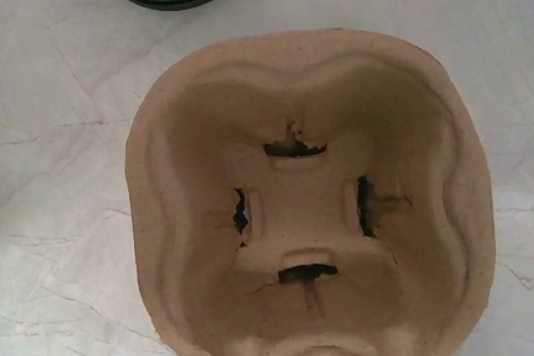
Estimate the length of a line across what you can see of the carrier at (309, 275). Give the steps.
True span ≈ 10.5 cm
Endpoints: (139, 289), (494, 260)
Apparent span = √((494 − 139)² + (289 − 260)²) = 356 px
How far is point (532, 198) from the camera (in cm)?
23.2
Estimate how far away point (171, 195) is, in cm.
14.6
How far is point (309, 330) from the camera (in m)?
0.15
